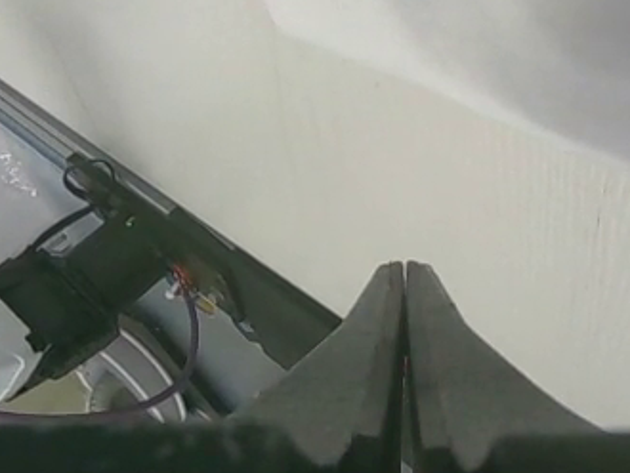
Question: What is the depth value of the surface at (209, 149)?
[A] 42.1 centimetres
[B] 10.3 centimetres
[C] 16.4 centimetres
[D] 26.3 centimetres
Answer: A

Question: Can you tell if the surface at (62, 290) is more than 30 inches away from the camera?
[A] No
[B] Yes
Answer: A

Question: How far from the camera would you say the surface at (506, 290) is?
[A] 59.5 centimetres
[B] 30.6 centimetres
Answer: B

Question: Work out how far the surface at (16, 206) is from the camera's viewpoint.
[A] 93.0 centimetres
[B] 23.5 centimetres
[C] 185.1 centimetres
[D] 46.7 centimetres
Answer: A

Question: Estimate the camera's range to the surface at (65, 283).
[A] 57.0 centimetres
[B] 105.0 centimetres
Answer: A

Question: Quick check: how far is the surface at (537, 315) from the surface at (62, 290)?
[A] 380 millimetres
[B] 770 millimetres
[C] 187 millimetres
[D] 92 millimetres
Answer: A

